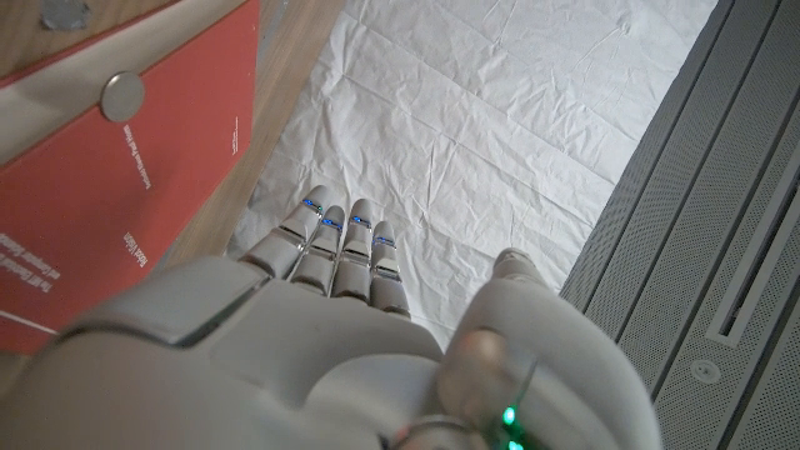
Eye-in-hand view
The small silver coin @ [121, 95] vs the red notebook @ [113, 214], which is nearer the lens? small silver coin
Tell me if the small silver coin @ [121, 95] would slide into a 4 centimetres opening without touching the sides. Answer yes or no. Yes.
